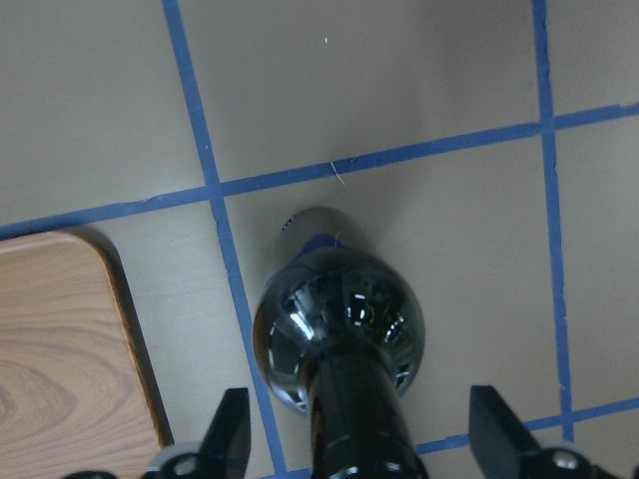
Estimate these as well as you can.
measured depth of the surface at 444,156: 332 millimetres.
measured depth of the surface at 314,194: 332 millimetres.
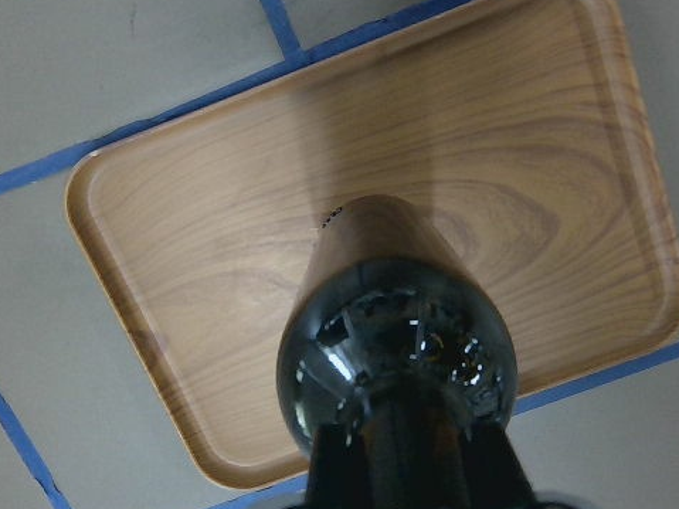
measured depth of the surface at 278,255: 376 millimetres.
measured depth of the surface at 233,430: 410 millimetres.
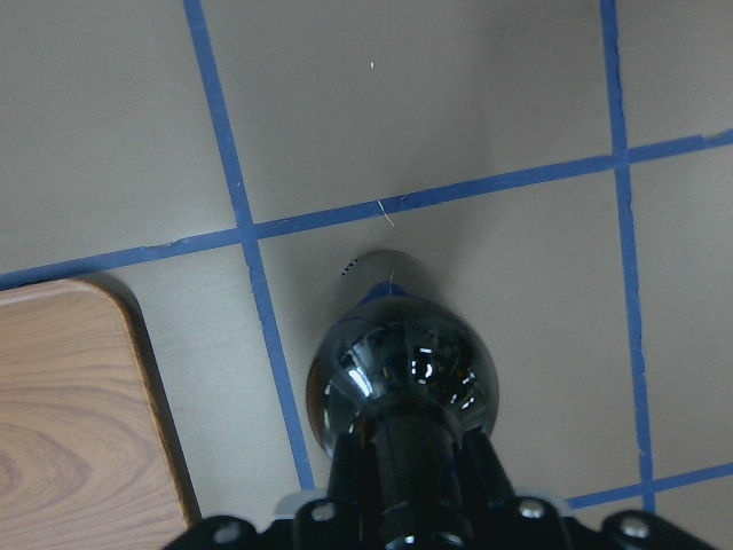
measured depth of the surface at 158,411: 353 millimetres.
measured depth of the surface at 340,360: 189 millimetres.
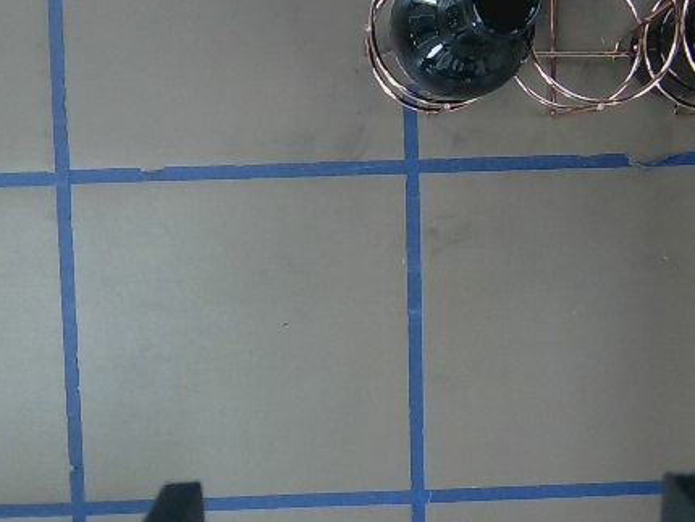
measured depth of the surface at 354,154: 524 millimetres.
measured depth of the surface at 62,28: 517 millimetres.
